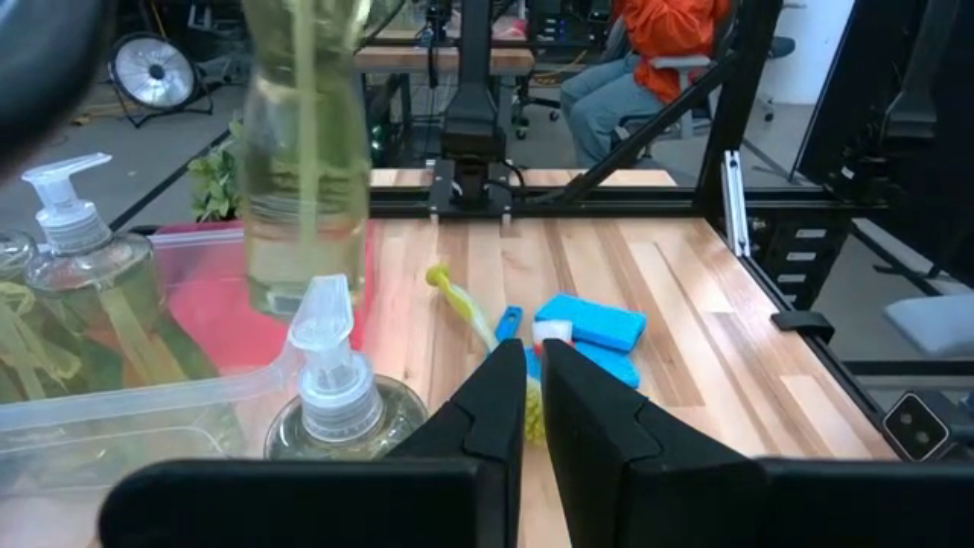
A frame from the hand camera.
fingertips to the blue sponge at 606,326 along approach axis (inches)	13.0
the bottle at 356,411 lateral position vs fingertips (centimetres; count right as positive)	-5.5
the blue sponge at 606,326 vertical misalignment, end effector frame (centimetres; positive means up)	-14.8
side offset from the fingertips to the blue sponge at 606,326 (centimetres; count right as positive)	+9.9
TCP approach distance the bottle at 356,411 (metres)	0.044
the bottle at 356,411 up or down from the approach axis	down
